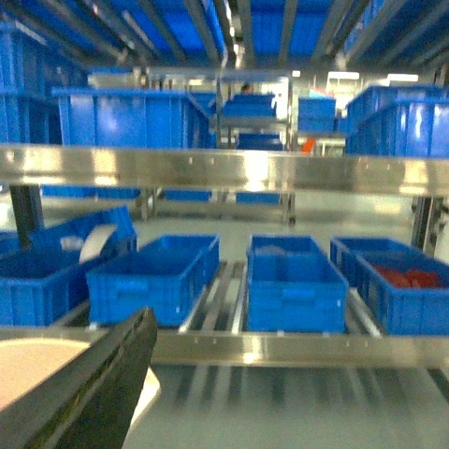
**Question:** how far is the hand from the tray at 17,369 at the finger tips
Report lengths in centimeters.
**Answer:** 34.1

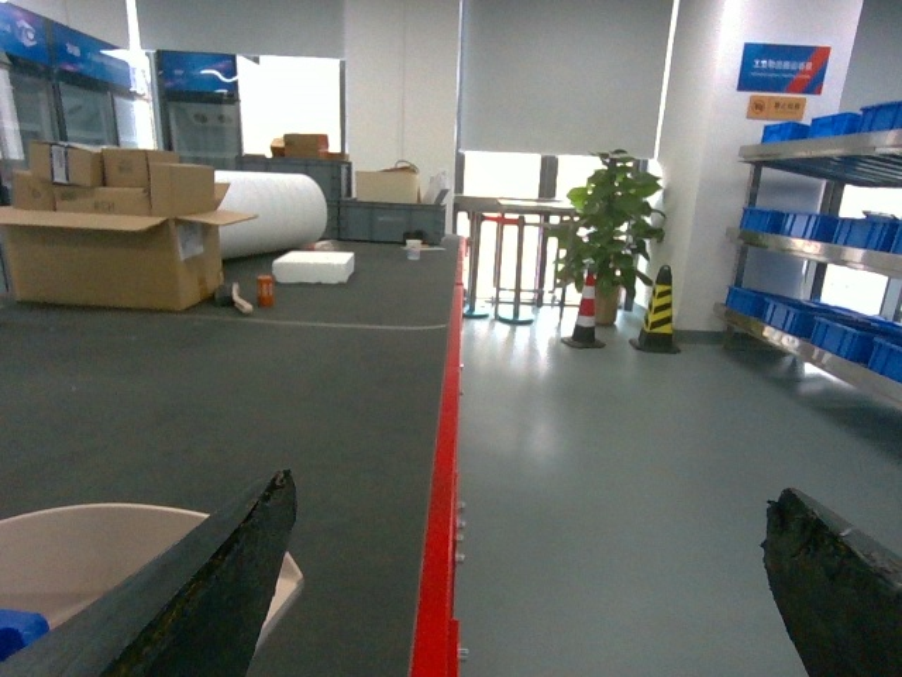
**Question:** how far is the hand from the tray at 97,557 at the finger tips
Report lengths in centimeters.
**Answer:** 34.9

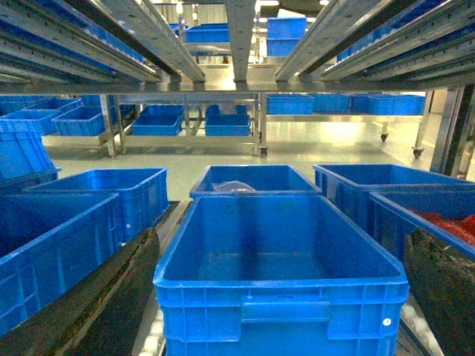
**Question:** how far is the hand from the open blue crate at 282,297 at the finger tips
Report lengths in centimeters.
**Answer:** 27.1

